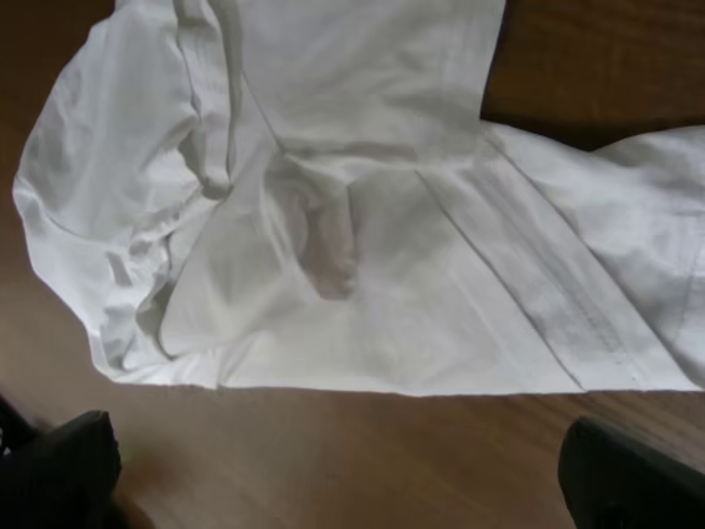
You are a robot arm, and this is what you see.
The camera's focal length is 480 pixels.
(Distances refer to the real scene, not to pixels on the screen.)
What's the spatial distance between the spot at pixel [391, 296] and the spot at pixel [21, 291]? Roughly is fine.
427 mm

Can you estimate how far the spot at pixel [248, 34] is from the spot at pixel [30, 146]? Roughly is fine.
192 mm

Between the spot at pixel [187, 294] and the spot at pixel [391, 296], what's closest to the camera?
The spot at pixel [391, 296]

please estimate depth for the spot at pixel [673, 146]
Roughly is fine.
194 mm

What's the distance to the spot at pixel [248, 34] from the camera position? Roughly is fine.
292 mm

Tell me how far it is between the spot at pixel [673, 146] and the spot at pixel [238, 119]. Roughly is fine.
231 mm

Could you estimate how much farther the spot at pixel [30, 146] is from the camera than the spot at pixel [238, 119]? Roughly is fine.
46 mm

